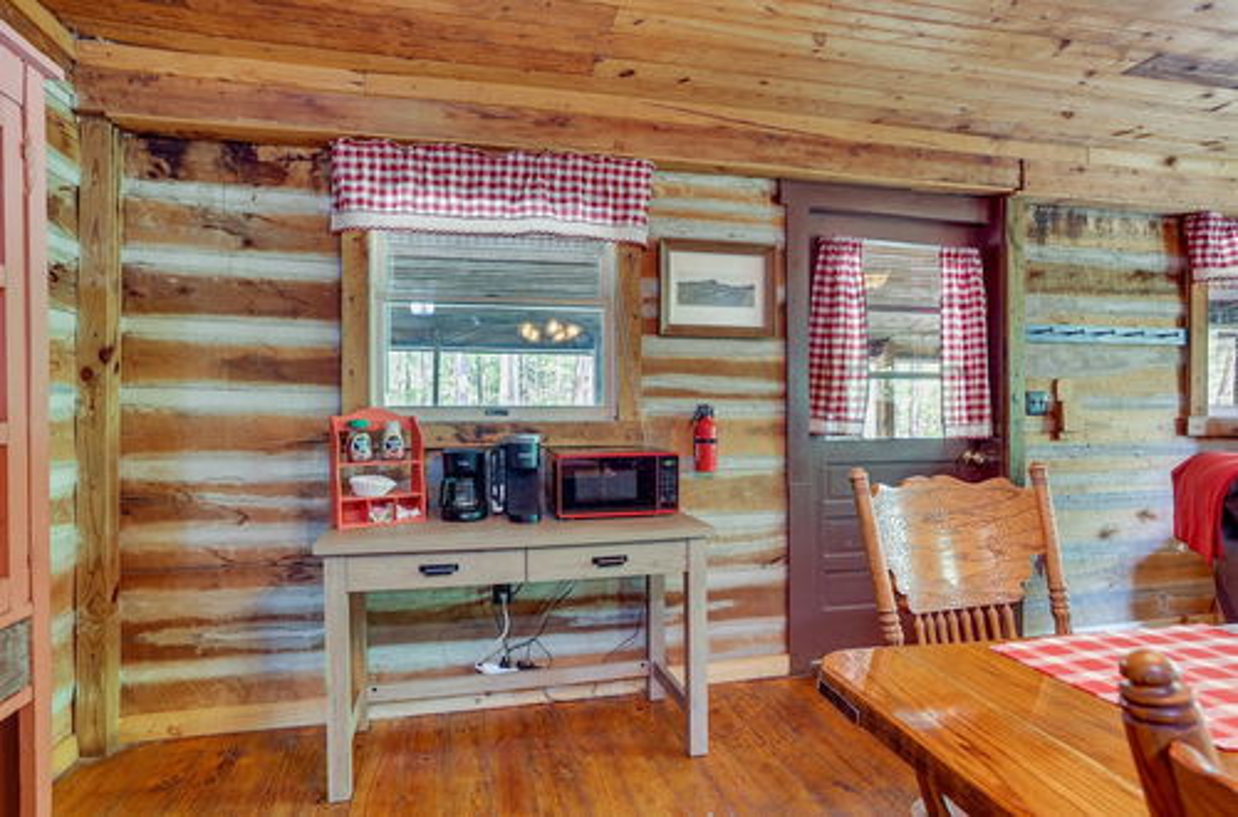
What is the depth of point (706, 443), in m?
2.74
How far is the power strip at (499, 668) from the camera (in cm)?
259.0
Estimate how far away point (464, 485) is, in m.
2.35
